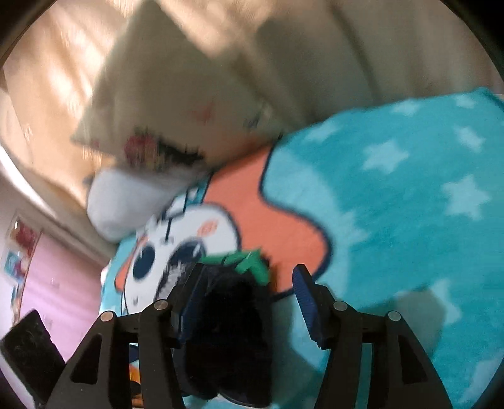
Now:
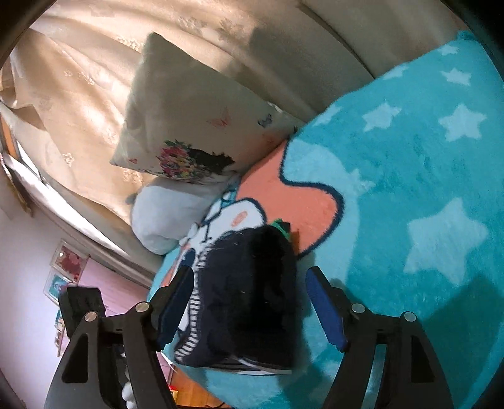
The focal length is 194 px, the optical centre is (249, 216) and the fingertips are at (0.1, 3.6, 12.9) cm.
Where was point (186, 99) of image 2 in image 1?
[168, 83]
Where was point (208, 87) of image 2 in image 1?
[197, 73]
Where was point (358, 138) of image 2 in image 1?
[356, 174]
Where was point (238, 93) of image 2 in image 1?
[230, 86]
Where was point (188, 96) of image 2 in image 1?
[172, 80]
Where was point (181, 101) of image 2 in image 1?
[162, 85]
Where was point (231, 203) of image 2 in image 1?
[198, 204]
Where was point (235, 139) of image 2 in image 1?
[214, 136]
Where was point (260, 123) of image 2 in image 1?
[245, 123]
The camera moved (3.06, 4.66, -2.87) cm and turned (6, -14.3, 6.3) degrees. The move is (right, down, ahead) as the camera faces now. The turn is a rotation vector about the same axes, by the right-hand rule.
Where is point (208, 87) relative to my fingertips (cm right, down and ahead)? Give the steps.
Match in image 1: (197, 73)
Lens distortion: too large to triangulate
Estimated depth ~ 24.2 cm
Right of the camera ~ -6.2 cm
Down from the camera ~ -19.5 cm
Offset = (right, down, depth) - fingertips = (-6.2, -19.5, 24.2) - (0.1, 3.6, 12.9) = (-6.3, -23.1, 11.3) cm
Between the fingers? no
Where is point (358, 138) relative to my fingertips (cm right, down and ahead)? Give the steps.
Match in image 1: (356, 174)
Lens distortion: too large to triangulate
Estimated depth ~ 18.8 cm
Right of the camera ~ 12.9 cm
Down from the camera ~ -9.2 cm
Offset = (right, down, depth) - fingertips = (12.9, -9.2, 18.8) - (0.1, 3.6, 12.9) = (12.8, -12.8, 5.9) cm
Between the fingers? no
